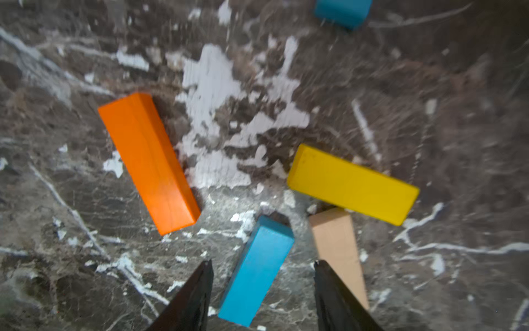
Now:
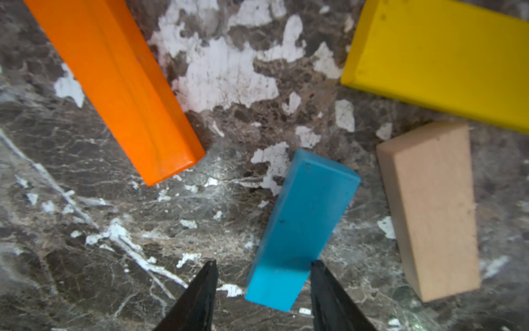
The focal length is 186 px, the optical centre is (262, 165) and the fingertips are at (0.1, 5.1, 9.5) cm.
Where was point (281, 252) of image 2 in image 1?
[246, 282]
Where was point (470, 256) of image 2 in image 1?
[361, 289]
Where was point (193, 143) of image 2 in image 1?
[194, 209]
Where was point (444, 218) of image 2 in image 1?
[343, 264]
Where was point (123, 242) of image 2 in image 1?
[128, 270]
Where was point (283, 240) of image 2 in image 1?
[247, 274]
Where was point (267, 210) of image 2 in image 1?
[238, 252]
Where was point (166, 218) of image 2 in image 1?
[165, 254]
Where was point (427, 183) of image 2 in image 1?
[332, 244]
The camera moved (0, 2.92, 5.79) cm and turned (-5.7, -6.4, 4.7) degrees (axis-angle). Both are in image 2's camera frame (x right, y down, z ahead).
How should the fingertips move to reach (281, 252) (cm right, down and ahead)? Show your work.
In image 1: (246, 282)
Lens distortion: small
Corrected for the turn = (246, 282) rotated by (5.7, 6.4, -4.7) degrees = (275, 258)
Parallax in x = 275 - 281 = -6 px, too small to triangulate
Depth by eye ≈ 9.4 cm
Right of the camera ≈ 1.0 cm
Down from the camera ≈ 4.1 cm
Offset = (right, down, depth) - fingertips = (1.0, 4.1, 9.4) - (0.1, 5.1, 9.5) = (0.9, -1.0, -0.1) cm
Would the fingertips close on that exact spot? yes
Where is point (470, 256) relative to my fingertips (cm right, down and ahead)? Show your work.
In image 1: (361, 289)
Lens distortion: small
Corrected for the turn = (361, 289) rotated by (5.7, 6.4, -4.7) degrees = (392, 262)
Parallax in x = 392 - 470 = -78 px
Pixels from centre = 392 - 262 = 130 px
Depth = (focal length × move right - pixels from centre × move ahead) / parallax = (186 × 0 - 130 × 5.79) / (-78) = (0 - 752.7) / (-78) = -752.7 / (-78) = 9.7 cm
Right of the camera ≈ 11.0 cm
Down from the camera ≈ 4.4 cm
Offset = (right, down, depth) - fingertips = (11.0, 4.4, 9.7) - (0.1, 5.1, 9.5) = (10.9, -0.7, 0.2) cm
Would the fingertips close on that exact spot? no
